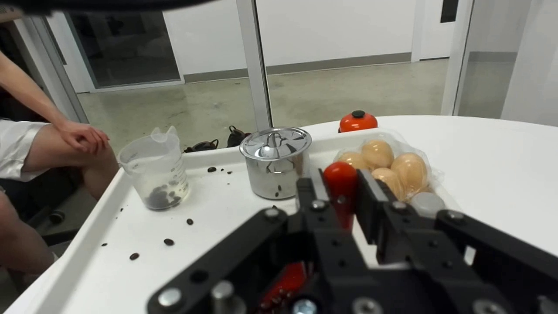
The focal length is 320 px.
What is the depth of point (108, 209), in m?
0.438
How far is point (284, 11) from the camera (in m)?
2.959
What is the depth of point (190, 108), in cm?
273.0
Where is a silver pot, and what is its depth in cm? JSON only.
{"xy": [273, 148], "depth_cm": 41.5}
